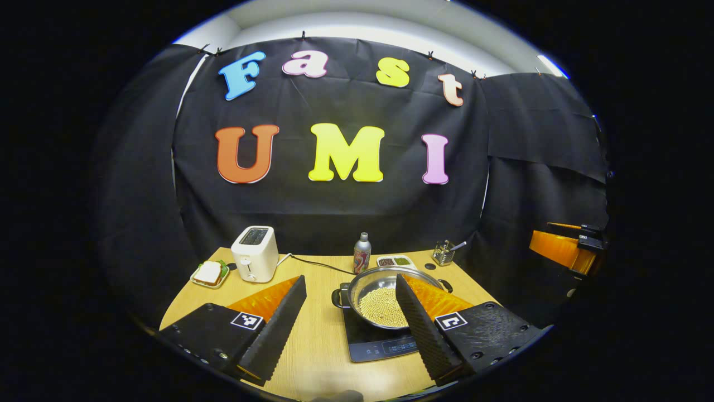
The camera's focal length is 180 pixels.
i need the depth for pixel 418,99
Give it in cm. 77.2
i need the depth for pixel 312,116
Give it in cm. 71.7
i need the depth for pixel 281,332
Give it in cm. 7.2
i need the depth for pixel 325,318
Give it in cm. 40.7
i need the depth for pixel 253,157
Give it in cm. 69.7
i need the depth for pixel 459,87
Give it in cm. 78.0
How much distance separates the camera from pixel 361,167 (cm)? 82.5
